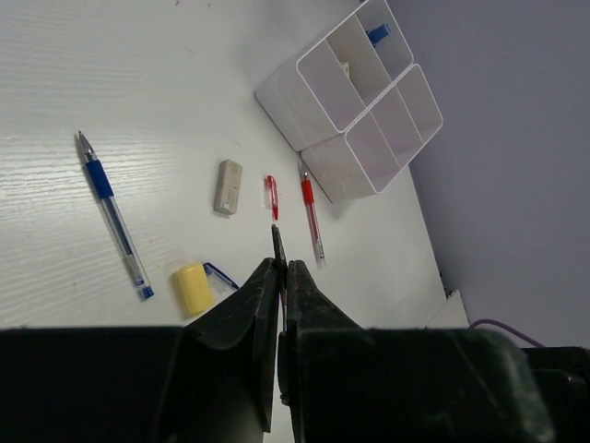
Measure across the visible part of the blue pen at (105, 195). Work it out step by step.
Physical size ≈ 13.6 cm
Endpoints: (79, 131), (148, 297)
Size in pixels = √((148 - 79)² + (297 - 131)²) = 180 px
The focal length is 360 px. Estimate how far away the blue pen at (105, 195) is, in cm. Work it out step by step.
Depth = focal length · physical size / size in pixels = 360 · 13.6 / 180 = 27.2 cm
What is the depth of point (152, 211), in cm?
30.3
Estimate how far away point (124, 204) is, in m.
0.287
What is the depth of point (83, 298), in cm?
25.2
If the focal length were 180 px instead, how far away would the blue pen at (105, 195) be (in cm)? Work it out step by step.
Depth = focal length · physical size / size in pixels = 180 · 13.6 / 180 = 13.6 cm
